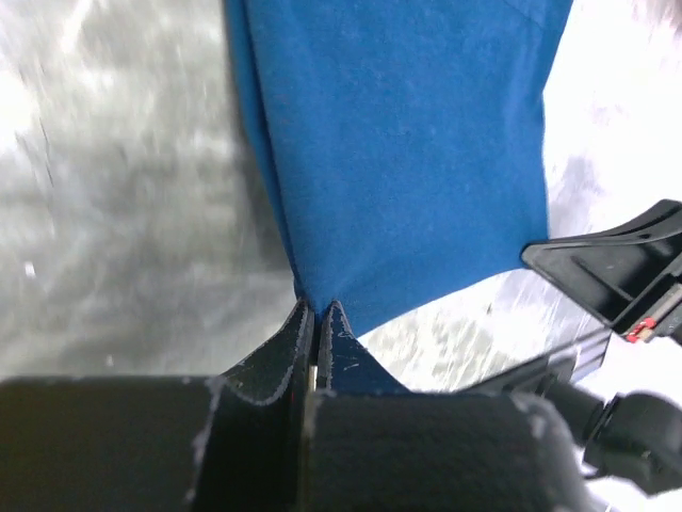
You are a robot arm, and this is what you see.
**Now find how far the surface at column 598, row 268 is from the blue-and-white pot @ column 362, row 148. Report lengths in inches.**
no blue-and-white pot in view

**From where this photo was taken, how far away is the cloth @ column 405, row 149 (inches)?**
8.9 inches

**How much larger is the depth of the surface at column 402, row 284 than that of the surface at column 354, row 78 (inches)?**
1.6 inches

